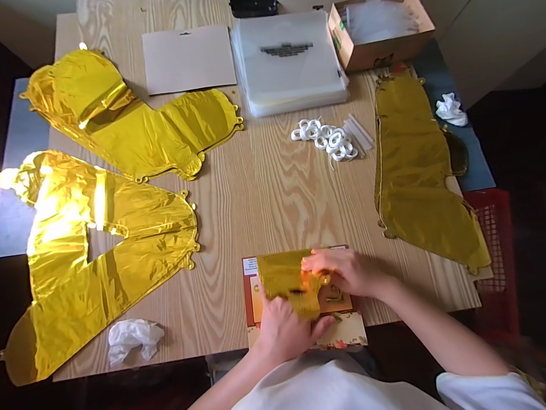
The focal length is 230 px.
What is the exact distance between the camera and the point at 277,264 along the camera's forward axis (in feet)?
1.337

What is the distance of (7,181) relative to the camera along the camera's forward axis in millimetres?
465

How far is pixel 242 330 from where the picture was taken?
0.395 meters

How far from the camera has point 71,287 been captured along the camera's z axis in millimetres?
404

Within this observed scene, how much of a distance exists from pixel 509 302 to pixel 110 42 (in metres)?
1.323

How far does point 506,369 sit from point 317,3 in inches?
30.98

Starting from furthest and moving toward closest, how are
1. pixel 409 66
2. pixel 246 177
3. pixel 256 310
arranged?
pixel 409 66, pixel 246 177, pixel 256 310

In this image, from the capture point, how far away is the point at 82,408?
100.4 cm

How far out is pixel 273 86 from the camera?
0.502 meters

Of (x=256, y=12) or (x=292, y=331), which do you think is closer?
(x=292, y=331)

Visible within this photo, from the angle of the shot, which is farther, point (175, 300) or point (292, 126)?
point (292, 126)

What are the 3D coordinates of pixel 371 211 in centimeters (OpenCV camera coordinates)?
(19.2, 1.3, 45.5)

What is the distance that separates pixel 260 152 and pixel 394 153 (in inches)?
10.93

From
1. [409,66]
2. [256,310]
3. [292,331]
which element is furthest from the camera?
[409,66]

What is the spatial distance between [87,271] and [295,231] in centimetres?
37.8

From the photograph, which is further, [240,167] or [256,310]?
[240,167]

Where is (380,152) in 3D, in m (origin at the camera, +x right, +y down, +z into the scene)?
(0.224, -0.109, 0.489)

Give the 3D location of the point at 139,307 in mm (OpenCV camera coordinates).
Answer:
(-230, 176, 401)

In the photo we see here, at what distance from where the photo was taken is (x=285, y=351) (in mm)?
342

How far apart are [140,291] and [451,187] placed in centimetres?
62.7

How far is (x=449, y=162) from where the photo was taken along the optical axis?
49.8cm

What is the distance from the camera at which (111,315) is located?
0.400 meters

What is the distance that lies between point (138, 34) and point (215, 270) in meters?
0.581
